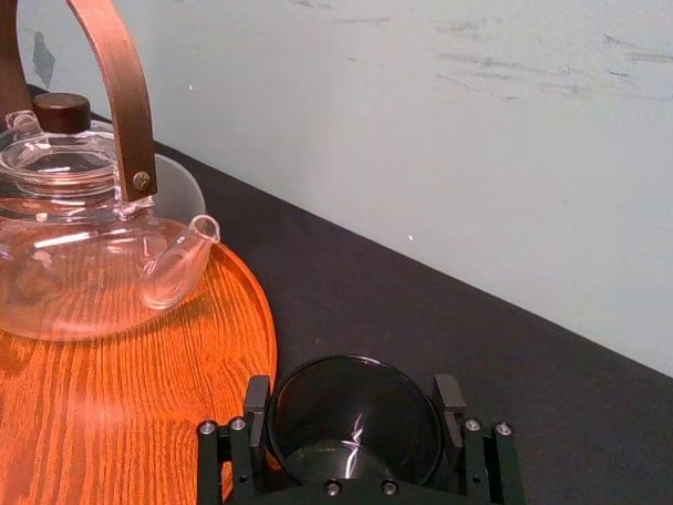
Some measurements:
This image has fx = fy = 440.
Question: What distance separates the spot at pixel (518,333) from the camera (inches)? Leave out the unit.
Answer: 12

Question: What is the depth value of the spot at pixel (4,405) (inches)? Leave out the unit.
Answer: 8

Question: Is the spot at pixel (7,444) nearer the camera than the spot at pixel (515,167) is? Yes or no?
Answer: Yes.

